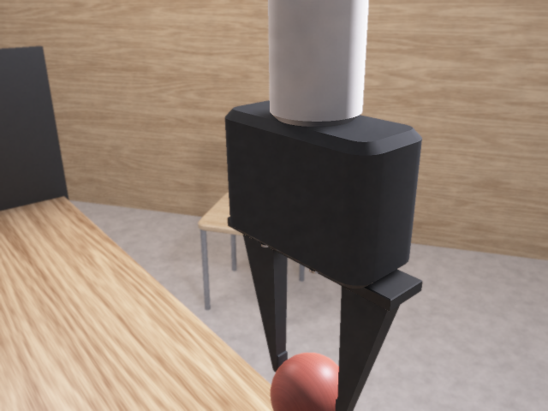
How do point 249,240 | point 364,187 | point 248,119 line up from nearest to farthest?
1. point 364,187
2. point 248,119
3. point 249,240

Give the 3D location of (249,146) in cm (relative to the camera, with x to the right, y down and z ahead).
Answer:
(-1.1, -2.7, 23.3)

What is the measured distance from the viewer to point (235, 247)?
8.949ft

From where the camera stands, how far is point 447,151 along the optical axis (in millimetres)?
2824

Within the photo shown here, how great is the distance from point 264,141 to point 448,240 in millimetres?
2993

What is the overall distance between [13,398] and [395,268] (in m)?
0.729

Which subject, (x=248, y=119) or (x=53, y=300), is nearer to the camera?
(x=248, y=119)

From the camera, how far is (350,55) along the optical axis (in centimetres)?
20.0

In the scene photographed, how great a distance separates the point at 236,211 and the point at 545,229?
9.887 ft

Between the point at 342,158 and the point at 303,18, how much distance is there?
2.17 inches

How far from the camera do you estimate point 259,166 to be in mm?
231

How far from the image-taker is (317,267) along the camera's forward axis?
0.220 m

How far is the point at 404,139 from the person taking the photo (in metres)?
0.199

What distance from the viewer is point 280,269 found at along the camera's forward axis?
0.909ft

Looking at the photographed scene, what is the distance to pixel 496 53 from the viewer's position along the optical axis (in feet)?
8.433

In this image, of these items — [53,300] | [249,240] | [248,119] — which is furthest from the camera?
[53,300]

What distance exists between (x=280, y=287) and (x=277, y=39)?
13.7 centimetres

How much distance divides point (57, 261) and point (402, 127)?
105.9 cm

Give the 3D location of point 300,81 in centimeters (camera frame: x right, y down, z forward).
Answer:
(1.0, -4.9, 20.1)

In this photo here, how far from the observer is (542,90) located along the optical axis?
2.578 m

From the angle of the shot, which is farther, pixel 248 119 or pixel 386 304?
pixel 248 119

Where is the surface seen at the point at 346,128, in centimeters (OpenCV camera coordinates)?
(2.9, -3.1, 20.6)
